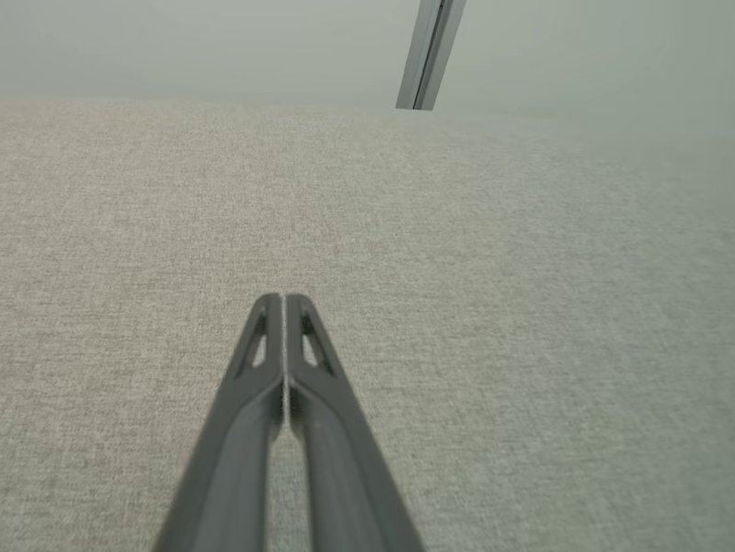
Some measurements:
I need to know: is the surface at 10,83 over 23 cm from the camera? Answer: Yes.
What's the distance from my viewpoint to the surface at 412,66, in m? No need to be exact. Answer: 0.67 m.
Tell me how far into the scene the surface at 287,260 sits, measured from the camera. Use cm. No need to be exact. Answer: 21 cm.
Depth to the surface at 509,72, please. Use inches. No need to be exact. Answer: 28 in.
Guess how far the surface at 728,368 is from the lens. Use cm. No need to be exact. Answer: 22 cm.
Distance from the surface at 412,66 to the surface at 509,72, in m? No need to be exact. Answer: 0.16 m.
